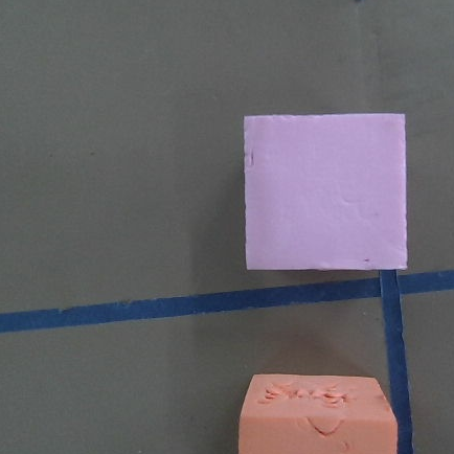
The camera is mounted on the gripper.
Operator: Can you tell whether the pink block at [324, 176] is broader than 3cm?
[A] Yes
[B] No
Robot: A
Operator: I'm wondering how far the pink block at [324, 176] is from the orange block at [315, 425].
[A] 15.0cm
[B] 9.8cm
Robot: B
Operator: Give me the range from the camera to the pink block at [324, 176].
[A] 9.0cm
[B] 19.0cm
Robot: B
